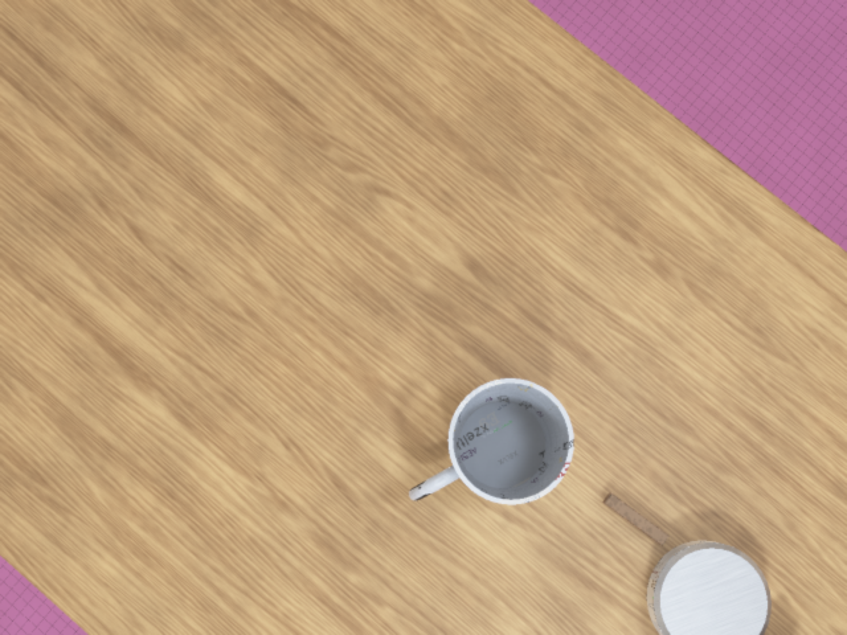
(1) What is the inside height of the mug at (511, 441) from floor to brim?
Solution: Roughly 97mm
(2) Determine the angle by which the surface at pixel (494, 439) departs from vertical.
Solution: Roughly 90°
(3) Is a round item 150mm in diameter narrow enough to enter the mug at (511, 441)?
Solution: No
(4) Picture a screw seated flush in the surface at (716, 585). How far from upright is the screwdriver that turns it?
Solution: Roughly 0°
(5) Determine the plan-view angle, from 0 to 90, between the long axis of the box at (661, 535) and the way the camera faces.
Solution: Roughly 50°
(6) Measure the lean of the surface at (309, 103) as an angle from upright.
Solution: Roughly 90°
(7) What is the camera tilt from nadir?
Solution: Roughly 8°
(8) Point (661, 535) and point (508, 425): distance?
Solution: Roughly 138mm
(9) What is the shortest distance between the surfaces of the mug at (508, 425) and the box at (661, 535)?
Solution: Roughly 50mm
